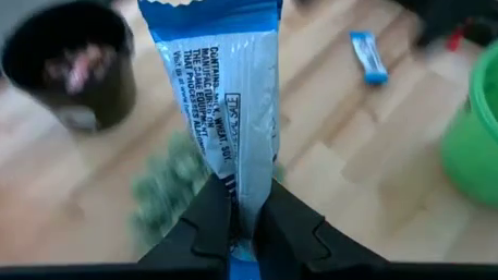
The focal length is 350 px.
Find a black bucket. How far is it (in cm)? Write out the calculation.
Pixel: (74, 24)
Edges: (28, 19), (133, 102)
Size in pixels = sqrt((133 - 28)**2 + (102 - 19)**2) = 134 px
Real size ~ 15.9 cm
Distance from the camera = focal length * real size / size in pixels = 350 * 15.9 / 134 = 41.5 cm
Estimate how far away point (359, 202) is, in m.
0.406
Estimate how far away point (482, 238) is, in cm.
37.8
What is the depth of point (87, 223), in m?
0.412
